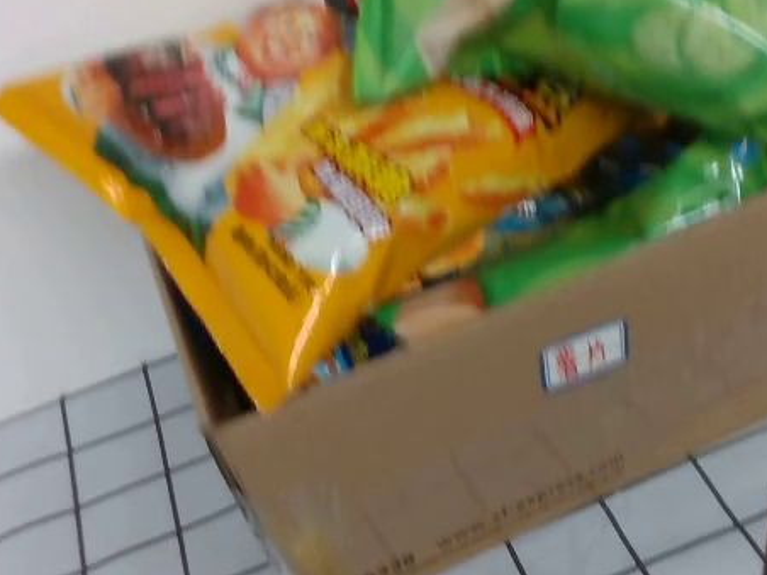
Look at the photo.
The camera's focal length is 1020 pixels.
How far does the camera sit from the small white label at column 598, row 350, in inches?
About 15.9 in from the camera.
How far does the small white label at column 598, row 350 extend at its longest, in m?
close to 0.038 m
